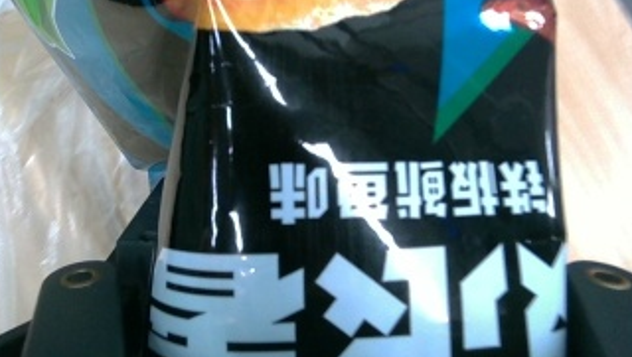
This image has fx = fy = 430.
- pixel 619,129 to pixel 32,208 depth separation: 137 millimeters
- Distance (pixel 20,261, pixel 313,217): 191 millimeters
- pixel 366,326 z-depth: 63 millimeters
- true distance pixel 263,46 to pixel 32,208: 186 millimeters
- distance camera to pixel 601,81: 335 millimeters
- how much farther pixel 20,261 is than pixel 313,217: 128 millimeters
